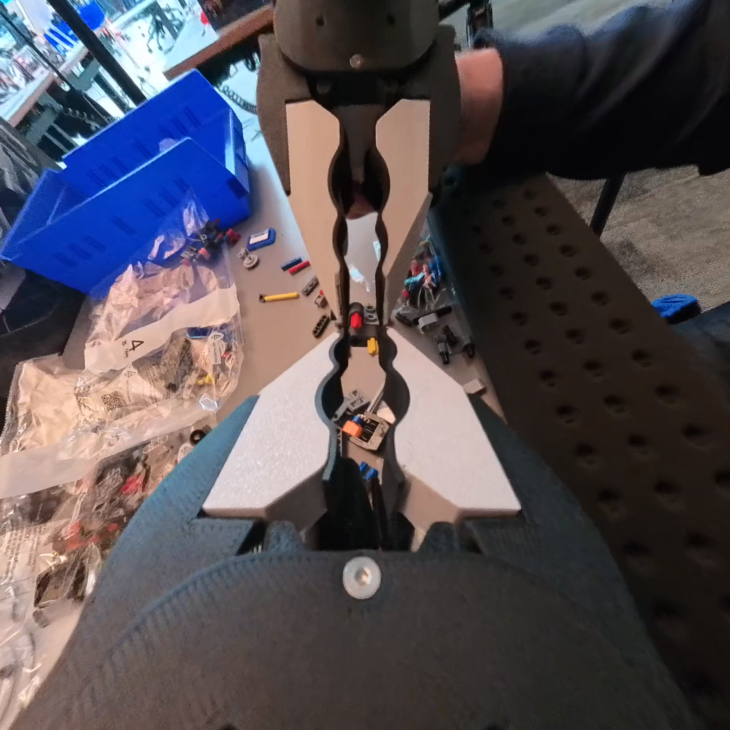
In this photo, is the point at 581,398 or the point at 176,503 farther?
the point at 581,398

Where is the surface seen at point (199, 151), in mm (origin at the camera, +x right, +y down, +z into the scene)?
(-172, -222, 319)

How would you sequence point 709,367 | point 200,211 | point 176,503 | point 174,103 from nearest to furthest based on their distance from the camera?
point 176,503
point 709,367
point 200,211
point 174,103

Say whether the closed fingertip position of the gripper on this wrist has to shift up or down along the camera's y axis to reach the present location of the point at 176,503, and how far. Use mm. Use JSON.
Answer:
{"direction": "down", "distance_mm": 44}

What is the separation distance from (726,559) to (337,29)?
10.85 inches

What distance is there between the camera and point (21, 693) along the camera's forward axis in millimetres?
214

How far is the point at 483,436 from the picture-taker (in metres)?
0.080

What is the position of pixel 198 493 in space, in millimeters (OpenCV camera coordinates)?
(-36, 28, 66)

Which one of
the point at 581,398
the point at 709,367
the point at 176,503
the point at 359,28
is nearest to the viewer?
the point at 176,503

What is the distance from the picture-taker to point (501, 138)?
238mm

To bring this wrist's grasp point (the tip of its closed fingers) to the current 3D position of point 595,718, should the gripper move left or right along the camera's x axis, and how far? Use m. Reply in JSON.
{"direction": "right", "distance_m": 0.028}

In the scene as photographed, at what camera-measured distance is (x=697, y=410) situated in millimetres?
148

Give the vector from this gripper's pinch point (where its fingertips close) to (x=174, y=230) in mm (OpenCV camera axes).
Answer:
(-224, -143, 208)

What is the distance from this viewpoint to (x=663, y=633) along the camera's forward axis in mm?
120

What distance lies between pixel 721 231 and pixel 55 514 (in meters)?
1.527

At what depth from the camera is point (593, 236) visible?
0.207 meters

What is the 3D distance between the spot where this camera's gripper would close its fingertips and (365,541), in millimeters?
125

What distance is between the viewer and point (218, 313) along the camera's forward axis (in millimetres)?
323

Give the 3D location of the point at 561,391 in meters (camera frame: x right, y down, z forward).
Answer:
(0.109, 0.014, 0.170)

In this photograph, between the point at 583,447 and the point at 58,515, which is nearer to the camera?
the point at 583,447

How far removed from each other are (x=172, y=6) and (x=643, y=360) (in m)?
6.193

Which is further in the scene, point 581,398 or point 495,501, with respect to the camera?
point 581,398

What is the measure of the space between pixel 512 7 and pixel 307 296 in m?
2.659

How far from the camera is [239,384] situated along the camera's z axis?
0.925ft

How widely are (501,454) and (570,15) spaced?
2.542 meters

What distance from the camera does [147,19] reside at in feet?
12.639

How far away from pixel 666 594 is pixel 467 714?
150mm
